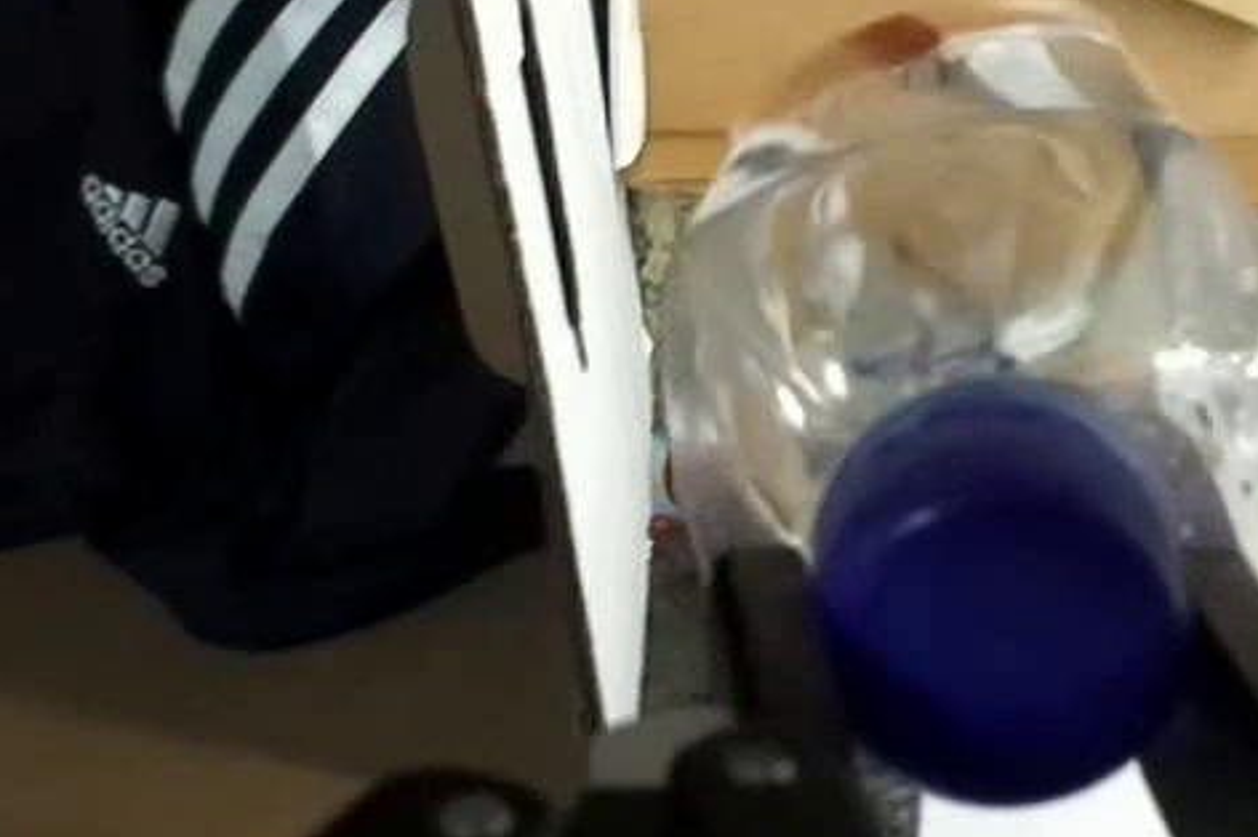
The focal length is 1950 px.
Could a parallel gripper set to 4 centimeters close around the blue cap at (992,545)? Yep
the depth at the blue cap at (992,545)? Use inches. 5.9 inches
